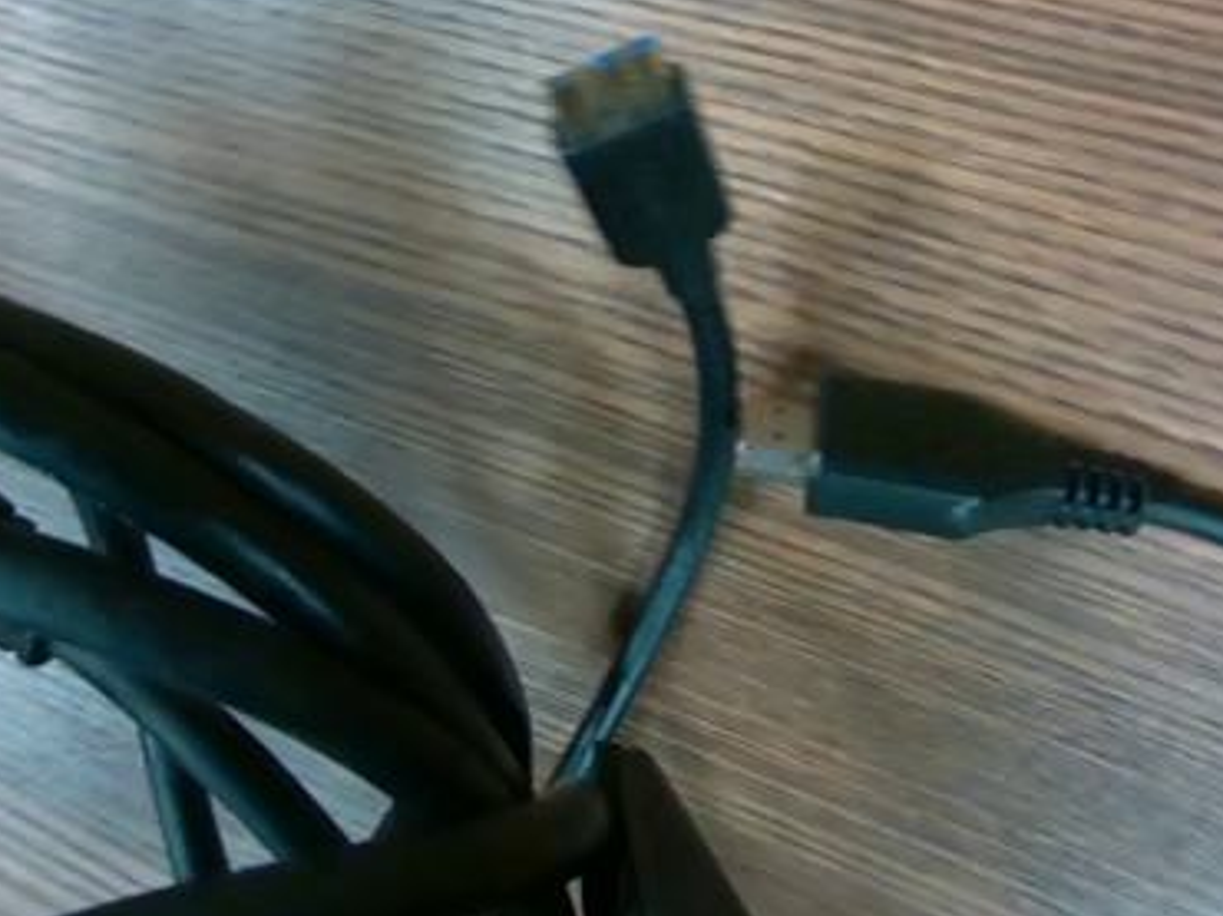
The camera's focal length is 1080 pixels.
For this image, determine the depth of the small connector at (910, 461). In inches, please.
It's about 5.5 inches away.
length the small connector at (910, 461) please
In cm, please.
That's around 5.2 centimetres.
